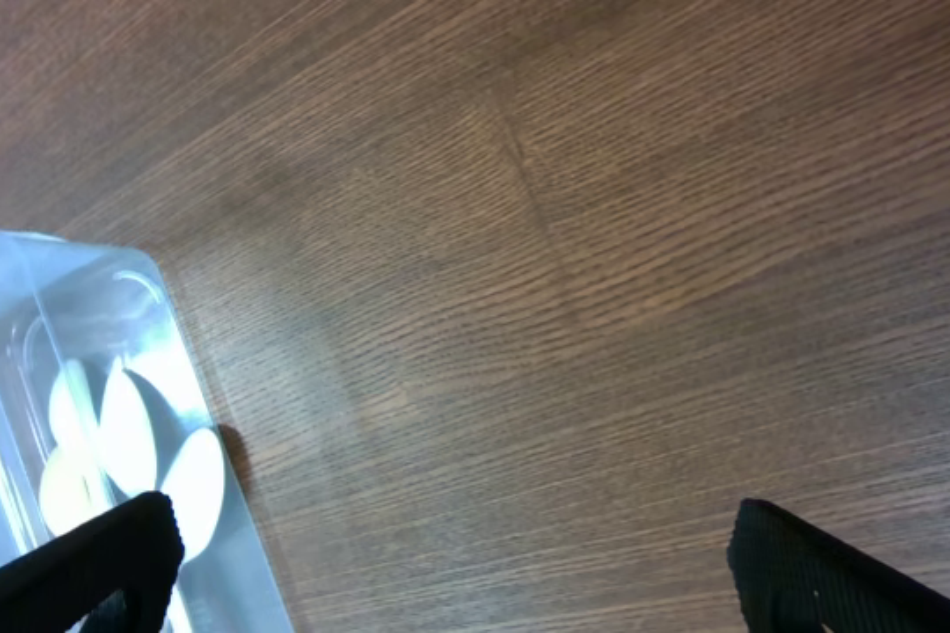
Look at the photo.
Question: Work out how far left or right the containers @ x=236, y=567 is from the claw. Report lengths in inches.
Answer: It comes to 4.0 inches to the left.

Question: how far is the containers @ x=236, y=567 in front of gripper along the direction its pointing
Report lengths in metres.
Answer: The containers @ x=236, y=567: 0.116 metres.

